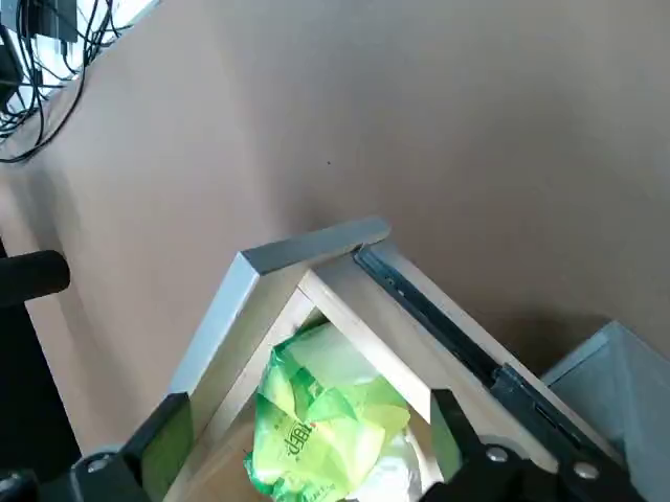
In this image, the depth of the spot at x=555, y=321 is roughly 0.400 metres.
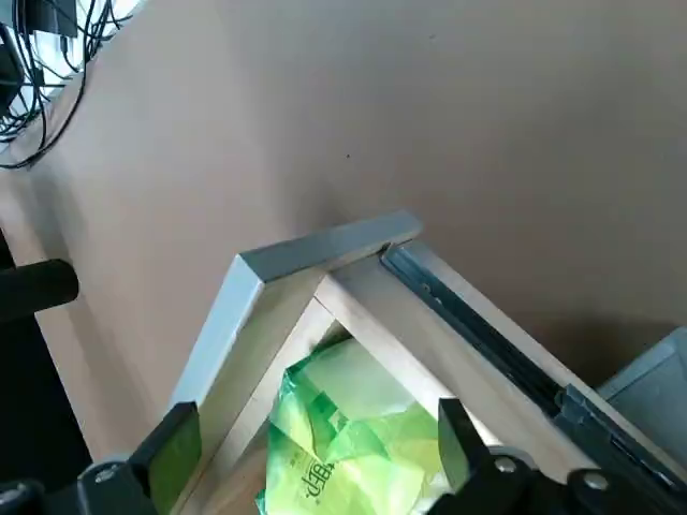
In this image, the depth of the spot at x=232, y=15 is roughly 0.487 metres.
